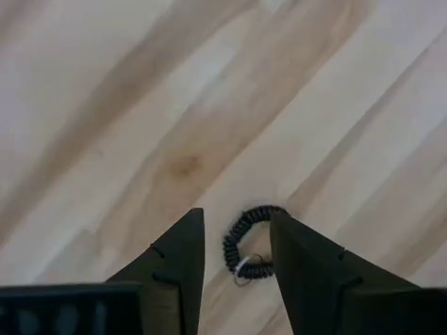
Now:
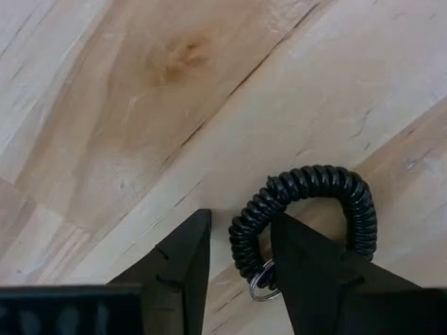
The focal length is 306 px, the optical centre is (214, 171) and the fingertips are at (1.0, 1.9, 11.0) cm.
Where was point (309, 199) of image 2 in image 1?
[260, 224]
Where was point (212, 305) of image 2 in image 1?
[207, 304]
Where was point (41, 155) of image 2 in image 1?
[109, 220]
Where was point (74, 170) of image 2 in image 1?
[128, 226]
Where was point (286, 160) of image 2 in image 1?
[250, 204]
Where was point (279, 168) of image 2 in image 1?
[247, 208]
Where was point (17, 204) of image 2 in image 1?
[93, 247]
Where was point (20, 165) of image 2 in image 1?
[100, 223]
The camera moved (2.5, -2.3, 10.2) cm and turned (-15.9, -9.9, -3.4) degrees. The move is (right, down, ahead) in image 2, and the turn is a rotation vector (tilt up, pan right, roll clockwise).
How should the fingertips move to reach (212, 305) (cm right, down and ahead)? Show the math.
In image 1: (207, 304)
Lens distortion: small
Without the rotation = (207, 304) rotated by (15.9, 9.9, 3.4) degrees = (254, 213)
Shift in y = 213 − 305 = -92 px
Pixels from centre = 213 − 171 = 42 px
Depth = (focal length × move down − pixels from centre × move ahead) ÷ shift = (306 × (-2.3) − 42 × 10.2) ÷ (-92) = (-703.8 − 428.4) ÷ (-92) = -1132.2 ÷ (-92) = 12.3 cm
Right of the camera = (x − centre x) × depth ÷ focal length = (212 − 214) × 12.3 ÷ 306 = -0.1 cm
Down from the camera = (y − centre y) × depth ÷ focal length = (305 − 171) × 12.3 ÷ 306 = 5.4 cm
Offset = (right, down, depth) − fingertips = (-0.1, 5.4, 12.3) − (1.0, 1.9, 11.0) = (-1.1, 3.5, 1.3) cm
Would closing now pinch that exact spot? no
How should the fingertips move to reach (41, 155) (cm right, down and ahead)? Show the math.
In image 1: (109, 220)
Lens distortion: small
Without the rotation = (109, 220) rotated by (15.9, 9.9, 3.4) degrees = (166, 130)
Shift in x = 166 − 41 = 125 px
Pixels from centre = 166 − 214 = -48 px
Depth = (focal length × move right − pixels from centre × move ahead) ÷ shift = (306 × 2.5 − (-48) × 10.2) ÷ 125 = (765 − (-489.6)) ÷ 125 = 1254.6 ÷ 125 = 10.0 cm
Right of the camera = (x − centre x) × depth ÷ focal length = (41 − 214) × 10.0 ÷ 306 = -5.7 cm
Down from the camera = (y − centre y) × depth ÷ focal length = (155 − 171) × 10.0 ÷ 306 = -0.5 cm
Offset = (right, down, depth) − fingertips = (-5.7, -0.5, 10.0) − (1.0, 1.9, 11.0) = (-6.7, -2.4, -1.0) cm
Would closing now pinch that exact spot? no
